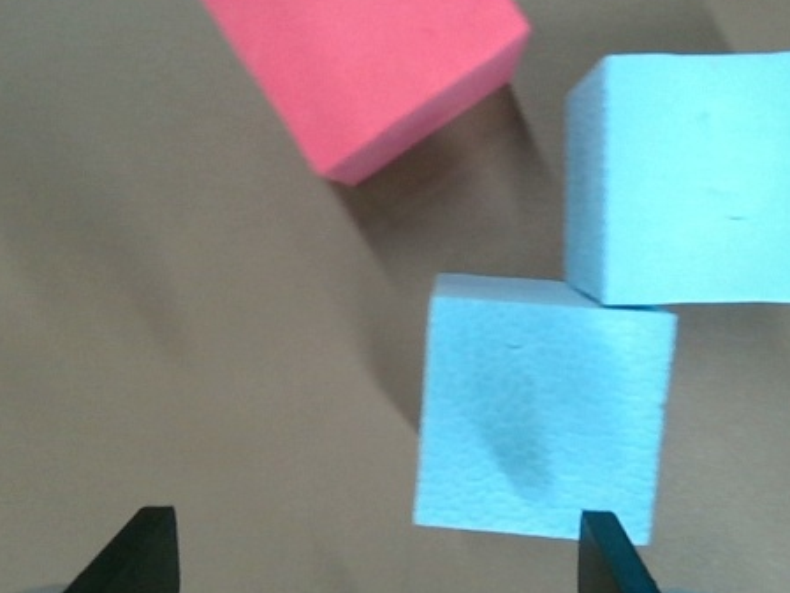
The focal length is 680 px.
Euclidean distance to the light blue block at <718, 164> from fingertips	12cm
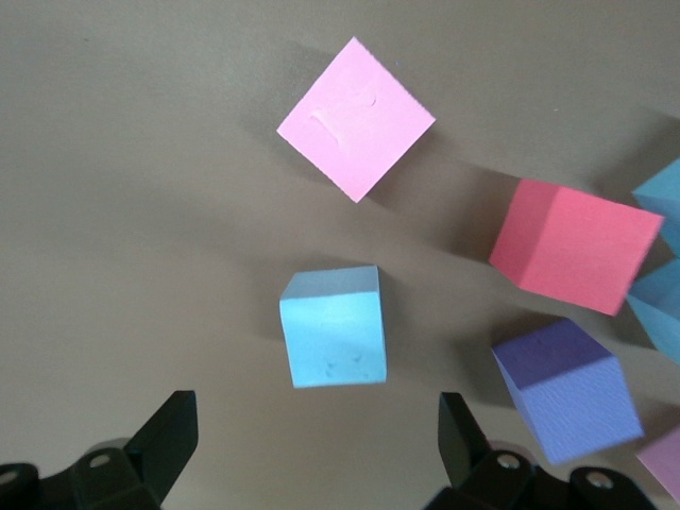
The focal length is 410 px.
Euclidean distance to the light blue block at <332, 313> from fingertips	9cm
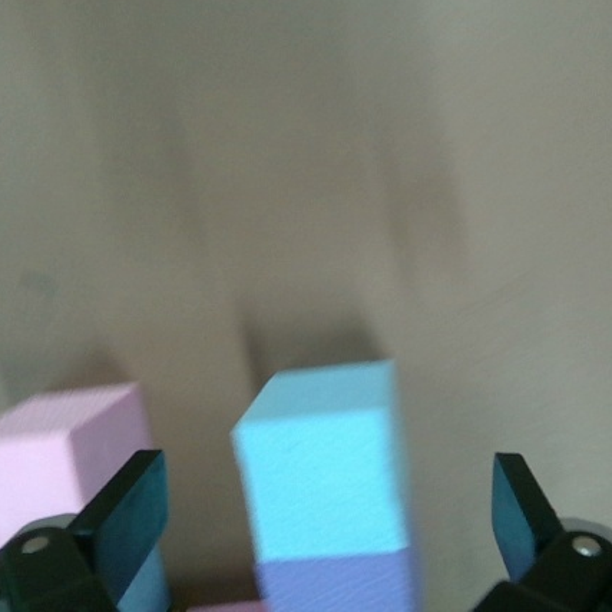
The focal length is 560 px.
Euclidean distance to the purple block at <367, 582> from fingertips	8cm
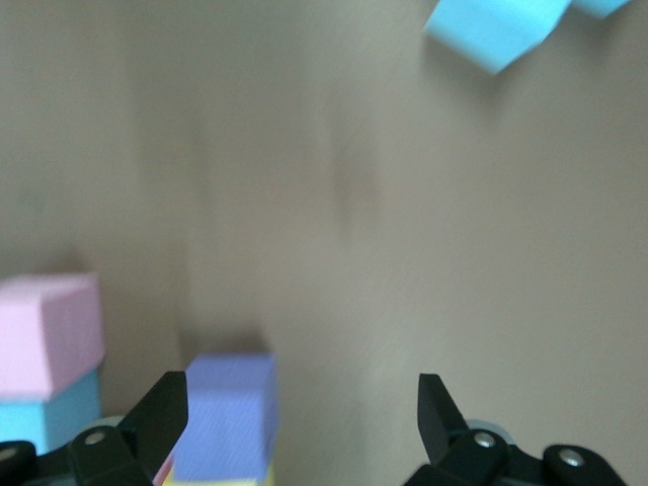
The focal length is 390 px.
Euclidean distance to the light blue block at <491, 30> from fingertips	23cm
